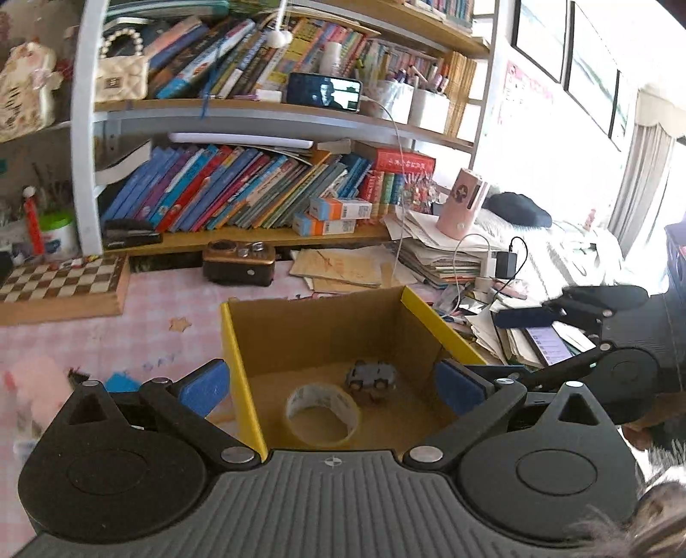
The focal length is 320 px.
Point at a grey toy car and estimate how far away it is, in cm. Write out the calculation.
Location: (365, 374)
Opposite edges: (346, 375), (395, 375)
Size in the image = 395 − 346 = 49 px
Physical size ≈ 5.8 cm
Distance from the camera = focal length × physical size / size in the image = 320 × 5.8 / 49 = 37.9 cm
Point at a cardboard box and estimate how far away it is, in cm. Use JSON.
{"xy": [322, 208], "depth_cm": 70.5}
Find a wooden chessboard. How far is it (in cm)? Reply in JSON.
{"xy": [67, 303], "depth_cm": 37.7}
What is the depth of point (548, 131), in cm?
127.9
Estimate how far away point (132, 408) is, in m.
0.078
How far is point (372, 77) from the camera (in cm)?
57.9
